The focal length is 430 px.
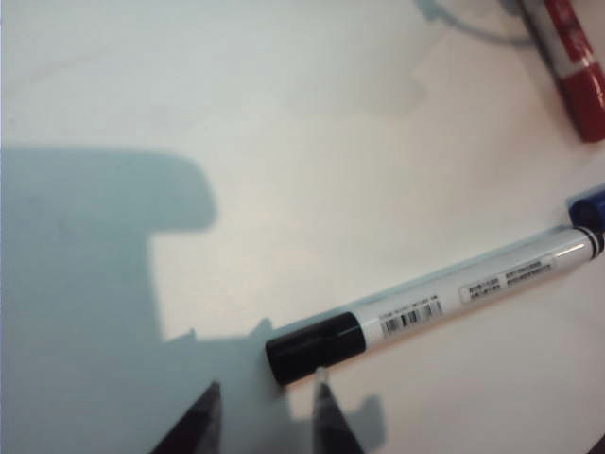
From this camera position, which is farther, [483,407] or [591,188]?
[591,188]

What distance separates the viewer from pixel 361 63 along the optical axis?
165 millimetres

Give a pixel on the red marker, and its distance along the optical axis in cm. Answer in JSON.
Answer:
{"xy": [577, 67], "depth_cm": 18.4}

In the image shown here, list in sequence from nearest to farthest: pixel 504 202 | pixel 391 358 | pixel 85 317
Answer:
1. pixel 85 317
2. pixel 391 358
3. pixel 504 202

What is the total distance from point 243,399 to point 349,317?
0.147 ft

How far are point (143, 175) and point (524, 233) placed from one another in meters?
0.151

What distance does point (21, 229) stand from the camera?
0.130m

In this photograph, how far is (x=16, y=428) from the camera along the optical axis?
12.6 centimetres

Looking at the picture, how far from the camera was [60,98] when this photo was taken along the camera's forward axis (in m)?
0.135

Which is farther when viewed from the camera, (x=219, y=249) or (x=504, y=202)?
(x=504, y=202)

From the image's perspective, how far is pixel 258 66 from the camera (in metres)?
0.154

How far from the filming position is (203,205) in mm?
145

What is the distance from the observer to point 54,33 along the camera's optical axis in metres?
0.135

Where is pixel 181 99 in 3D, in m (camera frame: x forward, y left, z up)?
(0.145, 0.043, 0.043)

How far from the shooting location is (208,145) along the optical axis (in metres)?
0.147

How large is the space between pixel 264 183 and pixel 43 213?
6.9 cm

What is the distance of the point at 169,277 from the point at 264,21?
0.097 m

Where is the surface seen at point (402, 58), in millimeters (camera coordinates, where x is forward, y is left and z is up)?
(171, -36, 67)
